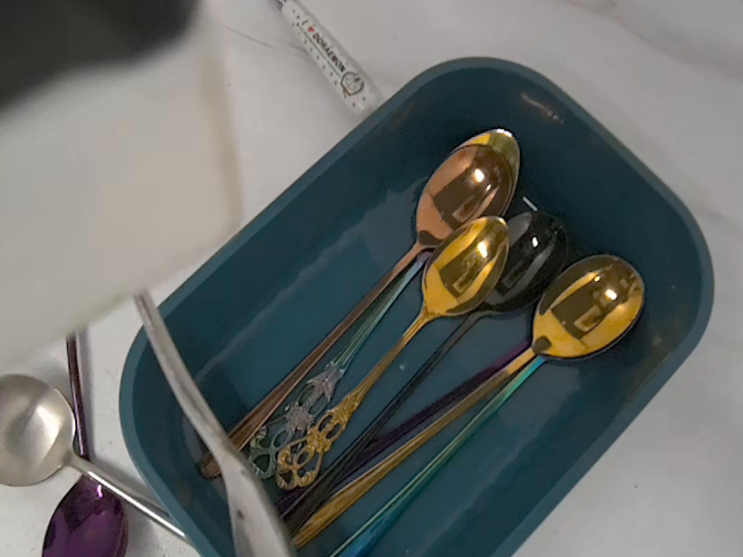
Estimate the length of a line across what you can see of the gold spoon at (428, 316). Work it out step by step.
Actual size: about 15.9 cm
Edge pixels: (294, 487), (503, 221)
Size in the image = sqrt((503 - 294)^2 + (487 - 221)^2) = 338 px
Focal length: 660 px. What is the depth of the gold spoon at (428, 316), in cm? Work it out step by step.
Depth = focal length * actual size / size in the image = 660 * 15.9 / 338 = 31.0 cm
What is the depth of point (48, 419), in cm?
32.5
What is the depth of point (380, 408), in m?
0.330
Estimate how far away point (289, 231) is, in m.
0.305
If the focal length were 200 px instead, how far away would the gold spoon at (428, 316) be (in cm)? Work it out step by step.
Depth = focal length * actual size / size in the image = 200 * 15.9 / 338 = 9.4 cm
